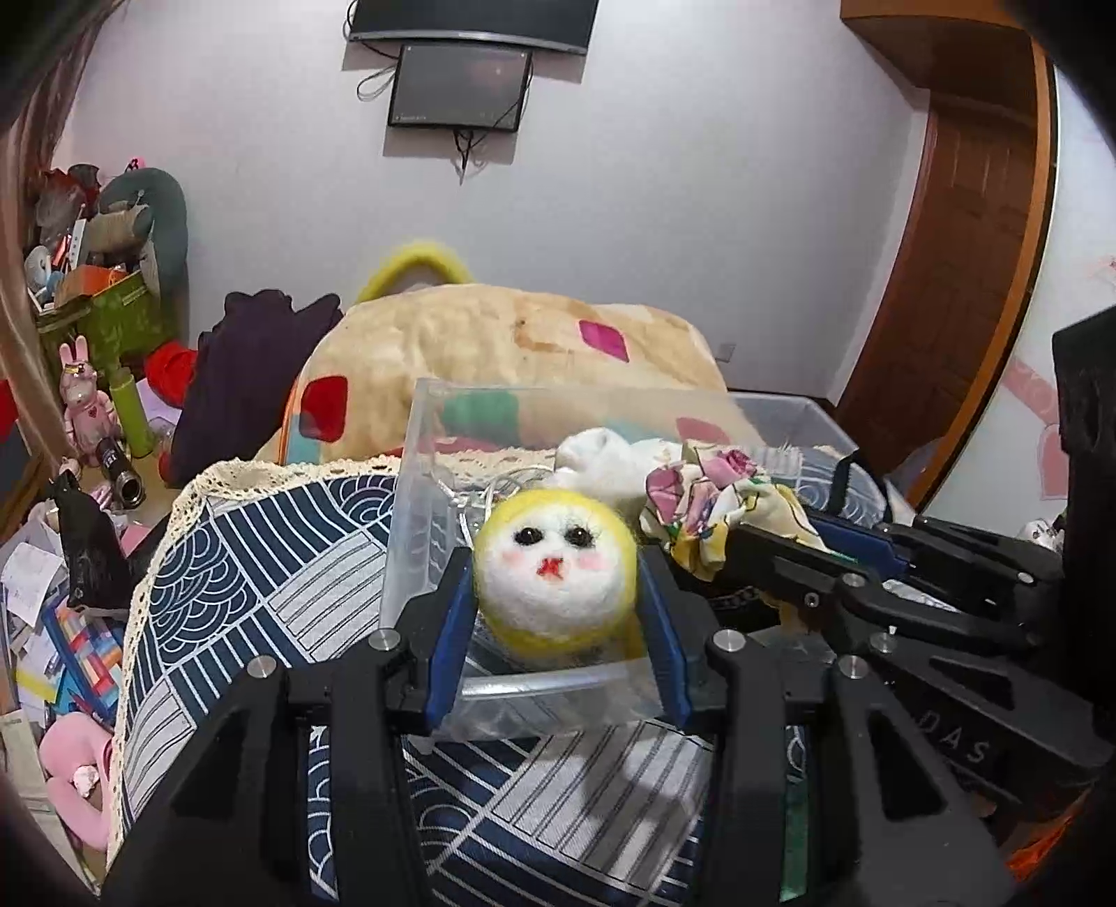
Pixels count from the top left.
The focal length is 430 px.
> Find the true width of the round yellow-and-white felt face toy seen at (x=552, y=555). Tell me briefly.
Somewhere near 41 millimeters.
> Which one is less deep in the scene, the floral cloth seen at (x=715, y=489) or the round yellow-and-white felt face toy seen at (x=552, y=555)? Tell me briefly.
The round yellow-and-white felt face toy is nearer.
